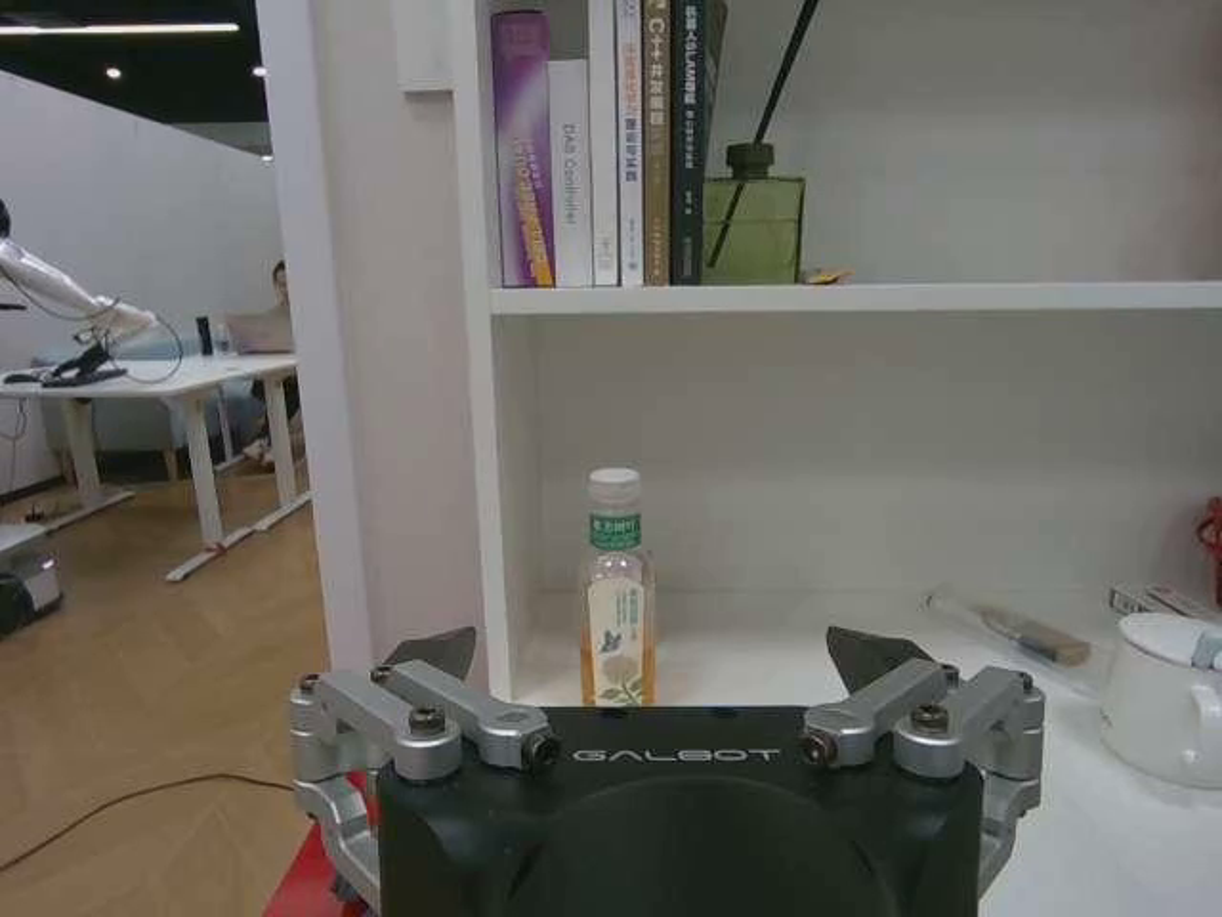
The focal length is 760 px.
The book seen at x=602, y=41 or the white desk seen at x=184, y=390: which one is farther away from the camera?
white desk

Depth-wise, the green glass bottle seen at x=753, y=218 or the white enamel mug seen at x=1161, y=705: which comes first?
white enamel mug

